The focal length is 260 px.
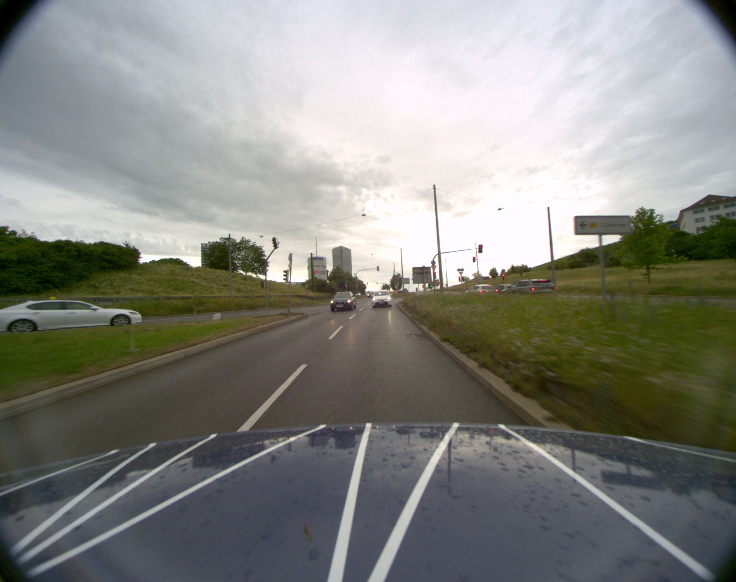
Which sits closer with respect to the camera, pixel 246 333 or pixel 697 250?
pixel 246 333

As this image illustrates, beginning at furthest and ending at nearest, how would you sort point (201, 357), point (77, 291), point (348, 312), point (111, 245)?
point (111, 245), point (77, 291), point (348, 312), point (201, 357)

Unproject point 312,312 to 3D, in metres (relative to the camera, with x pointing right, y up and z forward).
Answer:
(-4.72, -1.57, 21.55)

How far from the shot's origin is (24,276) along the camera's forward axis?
90.5 ft

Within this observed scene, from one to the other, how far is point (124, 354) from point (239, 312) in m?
19.5

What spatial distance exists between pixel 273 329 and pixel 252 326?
0.94m

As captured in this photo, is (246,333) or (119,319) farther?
(119,319)

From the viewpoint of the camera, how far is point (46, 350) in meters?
7.26

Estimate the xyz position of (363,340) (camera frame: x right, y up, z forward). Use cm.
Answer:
(-19, -157, 883)

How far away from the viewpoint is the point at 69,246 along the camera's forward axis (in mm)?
34254

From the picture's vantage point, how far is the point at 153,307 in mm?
21342

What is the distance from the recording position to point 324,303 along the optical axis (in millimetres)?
33686

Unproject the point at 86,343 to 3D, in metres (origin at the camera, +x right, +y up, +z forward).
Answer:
(-9.06, -1.58, 8.27)

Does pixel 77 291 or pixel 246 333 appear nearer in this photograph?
pixel 246 333

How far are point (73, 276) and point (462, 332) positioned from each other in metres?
46.7

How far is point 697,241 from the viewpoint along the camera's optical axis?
203 ft

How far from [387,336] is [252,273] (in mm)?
58287

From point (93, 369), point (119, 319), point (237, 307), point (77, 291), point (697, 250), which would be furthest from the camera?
point (697, 250)

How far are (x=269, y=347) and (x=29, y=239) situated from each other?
163ft

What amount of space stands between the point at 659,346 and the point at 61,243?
53.8 m

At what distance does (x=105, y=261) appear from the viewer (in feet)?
125

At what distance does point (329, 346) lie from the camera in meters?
8.08

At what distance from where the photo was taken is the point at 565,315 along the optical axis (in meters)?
7.01
